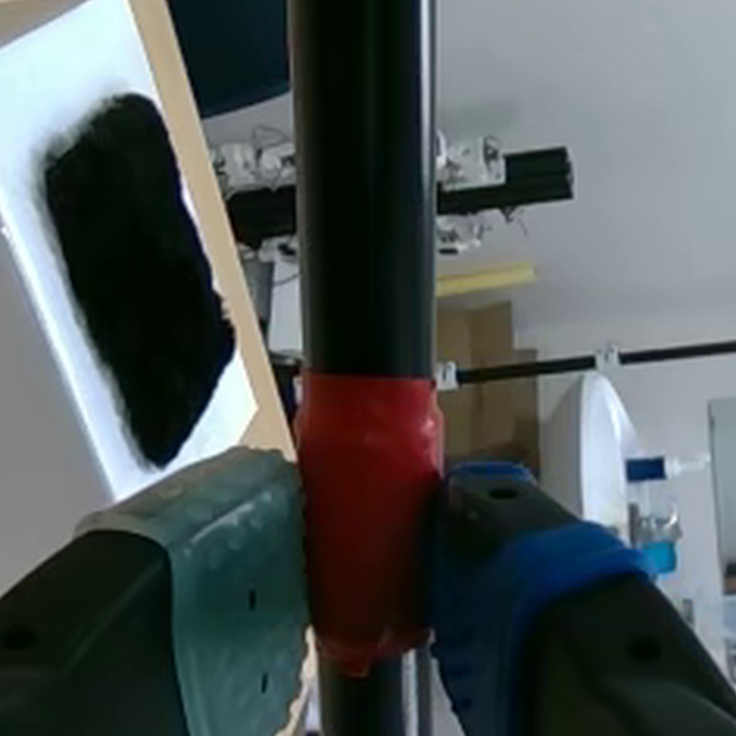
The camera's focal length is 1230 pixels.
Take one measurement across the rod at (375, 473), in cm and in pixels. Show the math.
Real size ≈ 1.4 cm
Edge pixels: (301, 474), (441, 473)
Size in the image = √((441 − 301)² + (474 − 473)²) = 140 px
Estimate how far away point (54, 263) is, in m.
0.318
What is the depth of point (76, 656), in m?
0.085
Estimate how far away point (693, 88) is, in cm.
208.7
